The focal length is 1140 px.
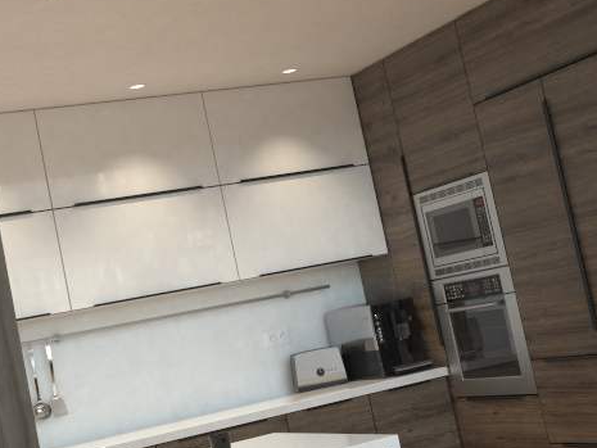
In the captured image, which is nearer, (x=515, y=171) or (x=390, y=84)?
(x=515, y=171)

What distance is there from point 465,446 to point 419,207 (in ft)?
3.85

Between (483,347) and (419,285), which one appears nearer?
(419,285)

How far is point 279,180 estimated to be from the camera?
570cm

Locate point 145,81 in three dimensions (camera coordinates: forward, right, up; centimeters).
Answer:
(510, -69, 64)

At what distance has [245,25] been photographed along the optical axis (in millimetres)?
4509

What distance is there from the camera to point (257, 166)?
5653 mm

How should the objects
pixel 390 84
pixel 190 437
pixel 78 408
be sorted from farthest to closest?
pixel 390 84 → pixel 78 408 → pixel 190 437

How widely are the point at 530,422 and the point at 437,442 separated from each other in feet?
1.85

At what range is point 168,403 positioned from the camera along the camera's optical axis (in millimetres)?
5570

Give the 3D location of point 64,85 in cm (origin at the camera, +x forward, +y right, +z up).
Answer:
(483, -100, 60)

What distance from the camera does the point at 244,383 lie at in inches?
227

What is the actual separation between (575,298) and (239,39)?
5.71 ft

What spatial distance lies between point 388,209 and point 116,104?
4.93 ft

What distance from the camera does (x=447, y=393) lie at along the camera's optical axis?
222 inches

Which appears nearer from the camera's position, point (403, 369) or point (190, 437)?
point (190, 437)

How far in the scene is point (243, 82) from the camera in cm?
559

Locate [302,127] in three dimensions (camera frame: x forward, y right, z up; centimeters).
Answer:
(581, 2, 49)

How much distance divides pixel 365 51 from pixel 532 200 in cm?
113

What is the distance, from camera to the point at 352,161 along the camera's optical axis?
233 inches

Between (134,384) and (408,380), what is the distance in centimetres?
132

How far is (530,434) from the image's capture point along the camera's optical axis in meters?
5.17

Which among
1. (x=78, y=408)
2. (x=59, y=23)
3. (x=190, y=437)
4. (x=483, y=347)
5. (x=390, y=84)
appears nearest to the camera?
(x=59, y=23)
